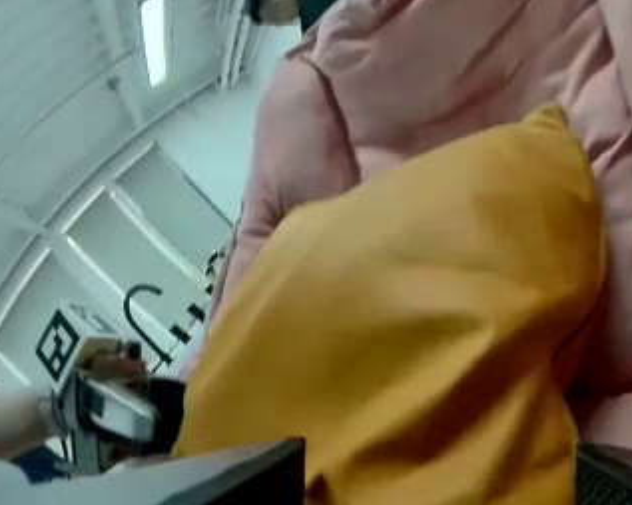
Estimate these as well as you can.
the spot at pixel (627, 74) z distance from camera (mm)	112
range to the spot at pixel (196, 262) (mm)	4221
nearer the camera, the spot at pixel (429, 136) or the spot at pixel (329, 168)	spot at pixel (429, 136)
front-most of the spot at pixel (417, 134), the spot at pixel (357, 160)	spot at pixel (417, 134)
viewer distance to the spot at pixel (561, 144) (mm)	145
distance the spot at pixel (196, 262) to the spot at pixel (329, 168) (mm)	4115
